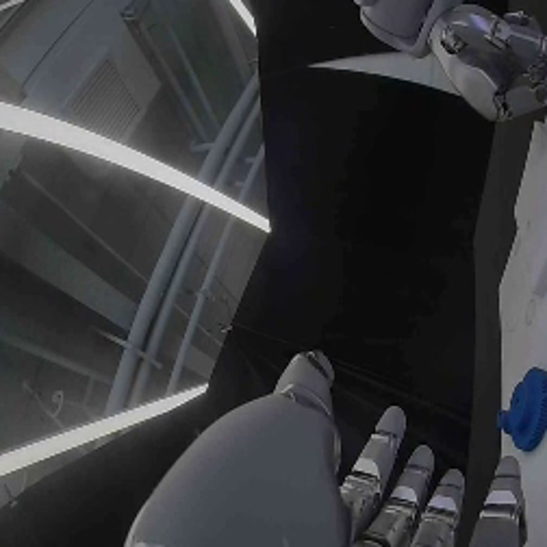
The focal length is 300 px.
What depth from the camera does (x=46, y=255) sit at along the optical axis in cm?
189.5

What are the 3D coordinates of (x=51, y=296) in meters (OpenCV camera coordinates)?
(-1.781, 0.038, 2.000)

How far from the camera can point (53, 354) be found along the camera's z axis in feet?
6.647

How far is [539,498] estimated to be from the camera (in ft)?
0.373

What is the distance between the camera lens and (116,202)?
2.364 m

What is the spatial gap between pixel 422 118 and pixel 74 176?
2.365 meters

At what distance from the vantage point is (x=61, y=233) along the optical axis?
2.029 metres

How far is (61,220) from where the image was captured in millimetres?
2025

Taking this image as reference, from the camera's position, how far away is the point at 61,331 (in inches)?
82.09

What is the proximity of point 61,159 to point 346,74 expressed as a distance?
2.075 meters

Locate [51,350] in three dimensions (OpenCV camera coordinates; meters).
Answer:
(-1.855, 0.393, 2.016)

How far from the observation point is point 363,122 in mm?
1273

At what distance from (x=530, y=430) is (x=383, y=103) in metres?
1.240

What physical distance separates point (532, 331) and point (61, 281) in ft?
8.534

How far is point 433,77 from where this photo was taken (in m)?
0.949

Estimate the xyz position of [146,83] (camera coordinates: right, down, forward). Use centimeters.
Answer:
(-119.4, -151.2, 257.5)
